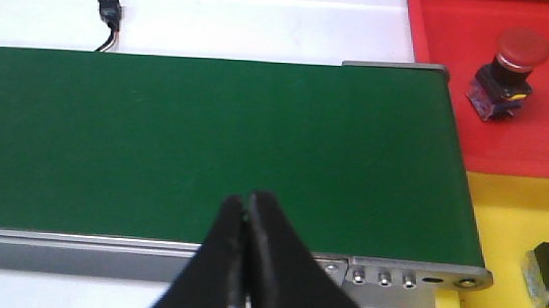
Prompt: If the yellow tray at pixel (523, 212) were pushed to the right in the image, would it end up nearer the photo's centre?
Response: No

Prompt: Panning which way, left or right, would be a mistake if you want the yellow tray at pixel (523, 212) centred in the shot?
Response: Left

